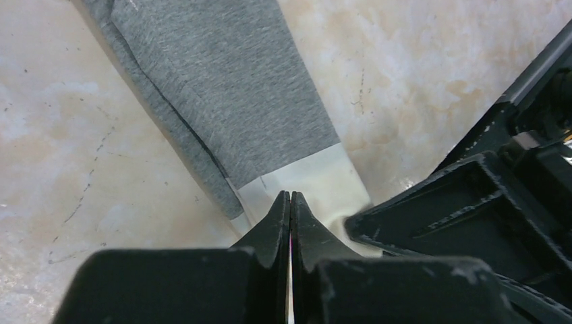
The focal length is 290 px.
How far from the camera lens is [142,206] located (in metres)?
0.148

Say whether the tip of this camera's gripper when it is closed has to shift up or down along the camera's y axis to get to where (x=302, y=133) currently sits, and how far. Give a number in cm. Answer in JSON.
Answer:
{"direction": "up", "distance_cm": 3.5}

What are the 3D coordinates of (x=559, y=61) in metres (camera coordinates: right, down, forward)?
(0.302, -0.114, 0.325)

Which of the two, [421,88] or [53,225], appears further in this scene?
[421,88]

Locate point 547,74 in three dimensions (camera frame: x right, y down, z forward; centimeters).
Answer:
(28.1, -9.6, 31.5)

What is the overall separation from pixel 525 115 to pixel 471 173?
0.698ft

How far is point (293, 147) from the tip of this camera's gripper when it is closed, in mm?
30

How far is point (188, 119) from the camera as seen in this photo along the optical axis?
0.146 metres

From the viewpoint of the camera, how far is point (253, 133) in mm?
153

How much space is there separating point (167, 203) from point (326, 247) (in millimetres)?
106

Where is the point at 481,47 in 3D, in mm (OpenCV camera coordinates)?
(181, -109, 274)

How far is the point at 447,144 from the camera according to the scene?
0.257 m

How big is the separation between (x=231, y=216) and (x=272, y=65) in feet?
0.285

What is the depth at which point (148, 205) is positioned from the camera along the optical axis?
5.89 inches

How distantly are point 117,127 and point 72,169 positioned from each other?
2.8 cm

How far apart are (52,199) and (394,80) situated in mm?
226

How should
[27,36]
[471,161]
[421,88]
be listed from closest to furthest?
[27,36], [471,161], [421,88]

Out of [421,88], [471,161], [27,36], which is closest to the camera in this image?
[27,36]

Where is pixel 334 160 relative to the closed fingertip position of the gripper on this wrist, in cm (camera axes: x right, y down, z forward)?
(2.5, -2.0, 1.8)

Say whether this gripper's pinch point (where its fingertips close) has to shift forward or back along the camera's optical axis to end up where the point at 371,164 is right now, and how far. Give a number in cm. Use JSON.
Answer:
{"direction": "forward", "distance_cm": 6.8}

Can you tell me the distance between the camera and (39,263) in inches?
5.12

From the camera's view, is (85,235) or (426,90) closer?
(85,235)

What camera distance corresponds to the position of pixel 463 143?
26.9 centimetres

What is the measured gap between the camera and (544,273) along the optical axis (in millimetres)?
130

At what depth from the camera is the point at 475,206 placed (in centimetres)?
14.7

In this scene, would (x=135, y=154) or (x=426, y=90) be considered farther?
(x=426, y=90)
